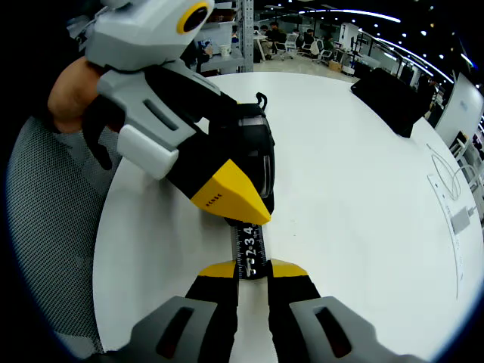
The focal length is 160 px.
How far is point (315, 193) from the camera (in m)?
0.163
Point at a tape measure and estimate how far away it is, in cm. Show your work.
Pixel: (247, 237)
Endpoints: (236, 252), (264, 248)
Apparent span = √((264 − 236)² + (252 − 248)²) = 28 px
Real span ≈ 2.1 cm
Distance = focal length × real span ÷ apparent span = 160 × 2.1 ÷ 28 = 12.0 cm
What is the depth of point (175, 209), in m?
0.156
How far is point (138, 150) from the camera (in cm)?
6.7
